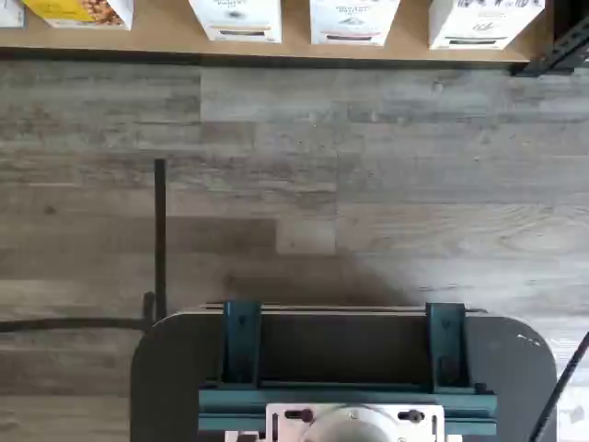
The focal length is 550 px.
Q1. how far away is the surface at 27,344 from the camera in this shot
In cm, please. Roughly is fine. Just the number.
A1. 101

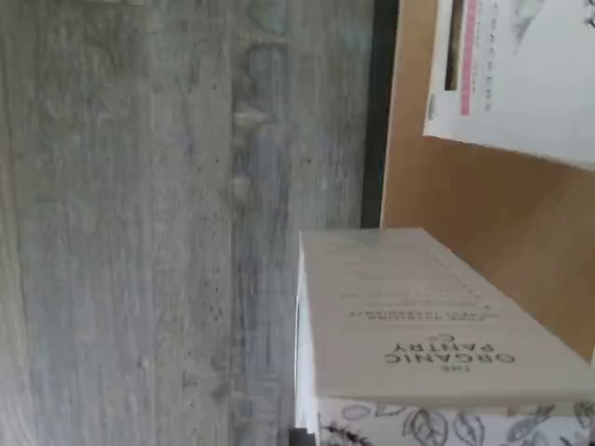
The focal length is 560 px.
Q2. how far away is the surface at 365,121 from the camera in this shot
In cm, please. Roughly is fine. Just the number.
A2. 40

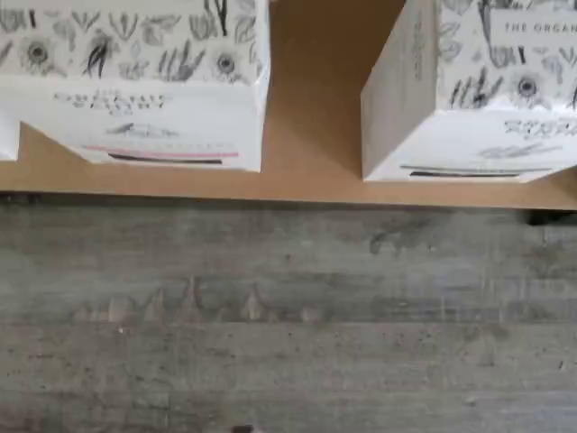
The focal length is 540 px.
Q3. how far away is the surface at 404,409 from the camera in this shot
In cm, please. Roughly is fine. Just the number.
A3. 45

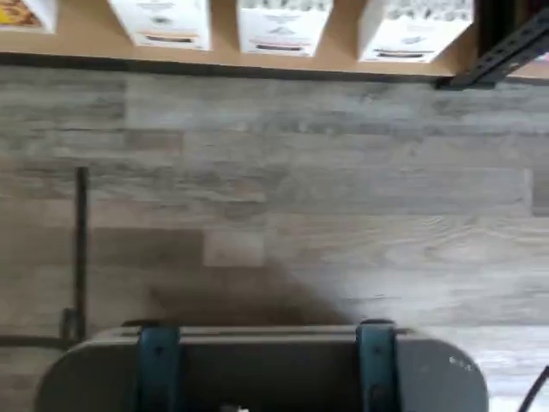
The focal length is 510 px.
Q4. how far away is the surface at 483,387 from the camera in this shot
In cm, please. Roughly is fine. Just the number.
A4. 59

